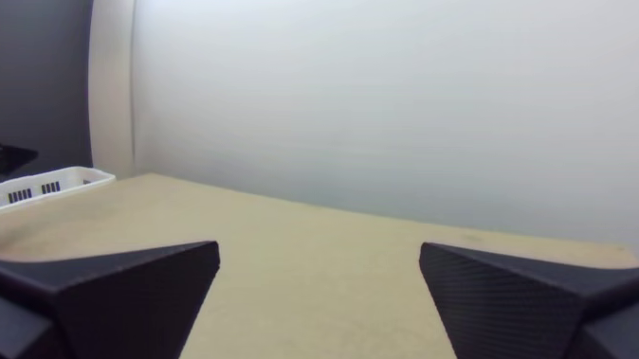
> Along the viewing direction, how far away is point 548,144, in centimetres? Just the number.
52.1
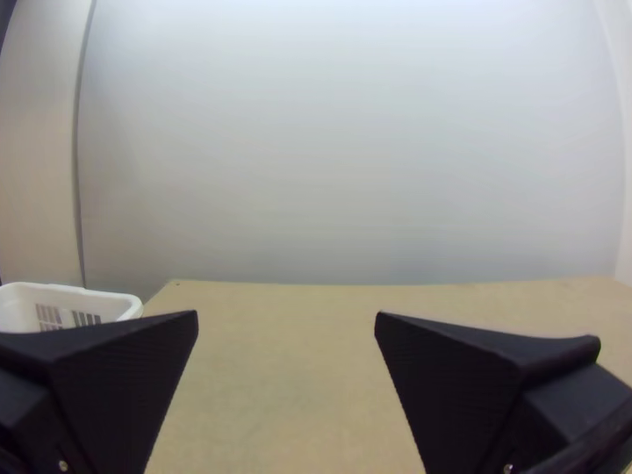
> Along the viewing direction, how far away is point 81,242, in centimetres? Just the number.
66.3
